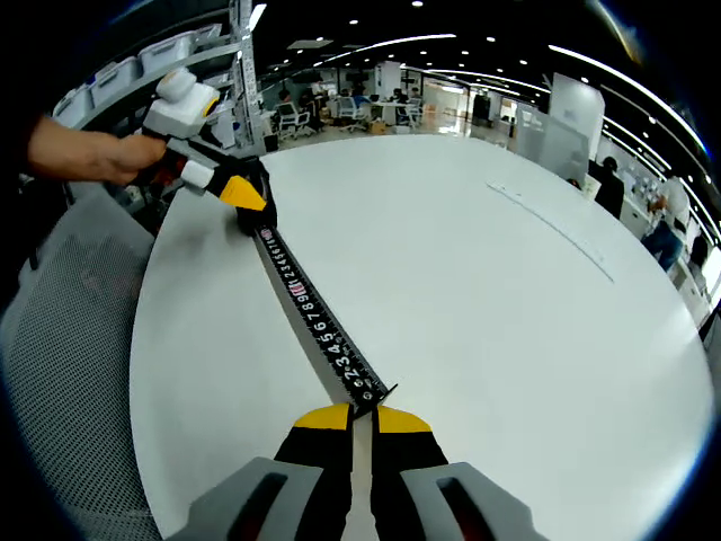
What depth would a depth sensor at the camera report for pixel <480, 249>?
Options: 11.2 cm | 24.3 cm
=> 24.3 cm
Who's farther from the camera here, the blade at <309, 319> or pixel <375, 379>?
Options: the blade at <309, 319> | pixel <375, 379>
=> the blade at <309, 319>
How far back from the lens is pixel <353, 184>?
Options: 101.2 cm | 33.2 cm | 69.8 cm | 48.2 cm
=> 33.2 cm
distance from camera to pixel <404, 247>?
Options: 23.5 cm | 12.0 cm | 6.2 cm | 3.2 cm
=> 23.5 cm
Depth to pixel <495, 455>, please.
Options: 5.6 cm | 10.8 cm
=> 10.8 cm
